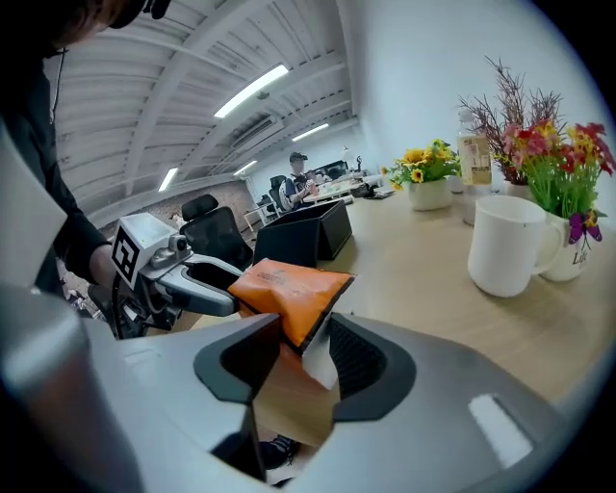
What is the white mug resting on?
The light wooden table
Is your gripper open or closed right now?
My gripper is open, with a gap between its two jaws.
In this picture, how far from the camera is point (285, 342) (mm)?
The depth of point (285, 342) is 93 mm.
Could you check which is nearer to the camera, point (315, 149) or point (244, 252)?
Between point (315, 149) and point (244, 252), the one that comes first in depth is point (244, 252).
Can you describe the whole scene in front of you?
I'm in an office-like room with a white beamed ceiling, strip lights, desks and chairs, and a person in a cap in the background. In front of me is an orange packet between my jaws, with another gripper-like device beside it at the left. A light wooden table to the right holds a white mug, a bottle, potted flowers and a black box.
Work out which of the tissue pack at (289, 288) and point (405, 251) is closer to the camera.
Looking at the tissue pack at (289, 288) and point (405, 251), what sits nearer the lens is the tissue pack at (289, 288).
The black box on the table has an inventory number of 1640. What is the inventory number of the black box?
1640
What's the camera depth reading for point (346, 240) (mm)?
The camera is separated from point (346, 240) by 348 mm.
